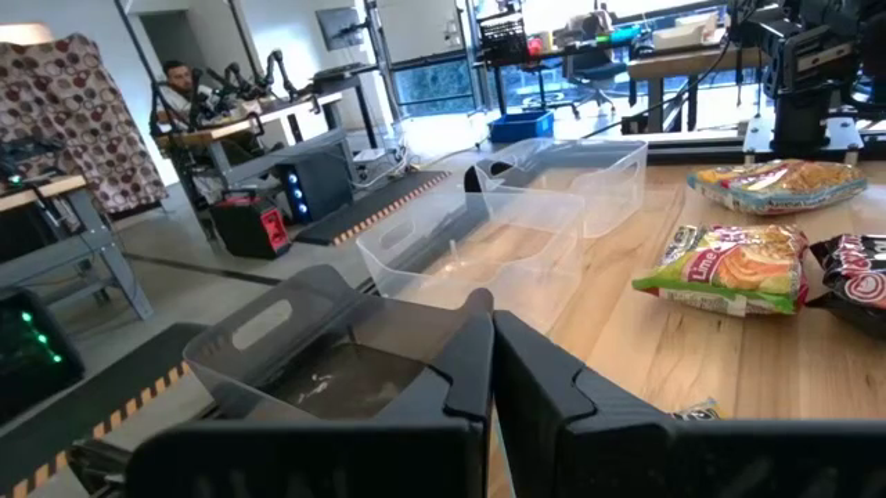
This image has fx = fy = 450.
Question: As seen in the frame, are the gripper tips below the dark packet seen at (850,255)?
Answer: yes

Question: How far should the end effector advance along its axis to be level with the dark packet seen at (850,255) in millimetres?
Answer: 196 mm

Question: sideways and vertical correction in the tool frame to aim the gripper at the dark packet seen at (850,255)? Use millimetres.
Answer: 273 mm right; 52 mm down

